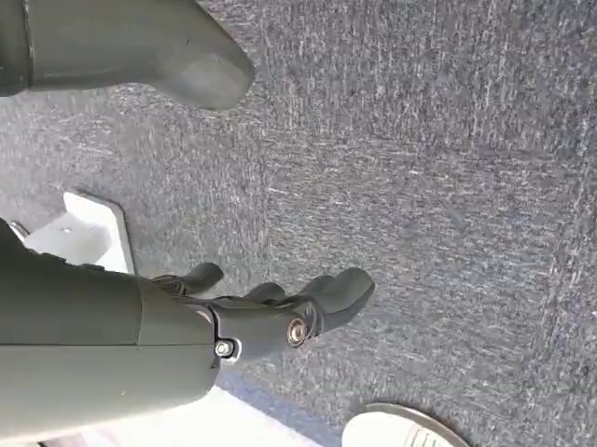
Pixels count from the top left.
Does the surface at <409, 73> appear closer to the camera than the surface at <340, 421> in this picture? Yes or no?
Yes.

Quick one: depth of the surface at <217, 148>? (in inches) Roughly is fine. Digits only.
28

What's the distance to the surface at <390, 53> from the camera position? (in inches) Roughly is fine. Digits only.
20

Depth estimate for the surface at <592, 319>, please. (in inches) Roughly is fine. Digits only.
21

